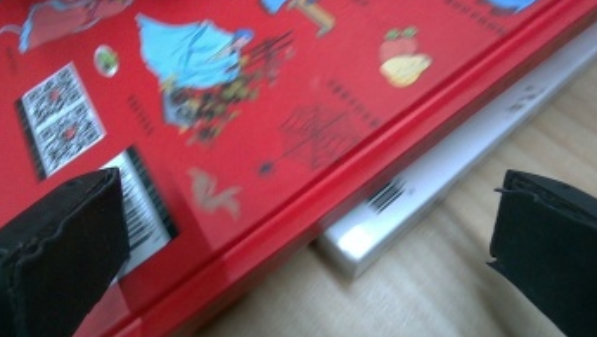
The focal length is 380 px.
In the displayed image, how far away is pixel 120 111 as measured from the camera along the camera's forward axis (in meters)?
0.12

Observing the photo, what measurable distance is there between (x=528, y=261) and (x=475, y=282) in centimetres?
3.3

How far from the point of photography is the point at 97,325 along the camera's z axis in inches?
2.98

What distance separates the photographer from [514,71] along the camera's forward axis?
0.11 metres

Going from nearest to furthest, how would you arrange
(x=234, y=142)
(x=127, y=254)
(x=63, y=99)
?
(x=127, y=254) → (x=234, y=142) → (x=63, y=99)

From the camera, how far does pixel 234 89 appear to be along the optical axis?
0.11m

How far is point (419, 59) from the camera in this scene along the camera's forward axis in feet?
0.34

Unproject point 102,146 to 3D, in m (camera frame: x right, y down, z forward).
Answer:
(-0.059, -0.007, 0.109)

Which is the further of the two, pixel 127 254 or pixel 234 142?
pixel 234 142

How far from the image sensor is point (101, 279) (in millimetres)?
71

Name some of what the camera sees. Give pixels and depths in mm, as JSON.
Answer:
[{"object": "thin white book", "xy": [471, 149], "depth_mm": 111}]

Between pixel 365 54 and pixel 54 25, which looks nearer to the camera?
pixel 365 54

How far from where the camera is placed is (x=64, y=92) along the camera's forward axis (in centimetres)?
12.5

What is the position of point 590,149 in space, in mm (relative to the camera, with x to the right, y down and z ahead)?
(93, -6, 125)

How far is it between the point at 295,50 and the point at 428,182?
0.179 ft

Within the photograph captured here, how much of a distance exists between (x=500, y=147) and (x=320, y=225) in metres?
0.07

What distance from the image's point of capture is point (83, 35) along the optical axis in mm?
136

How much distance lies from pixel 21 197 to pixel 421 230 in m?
0.11
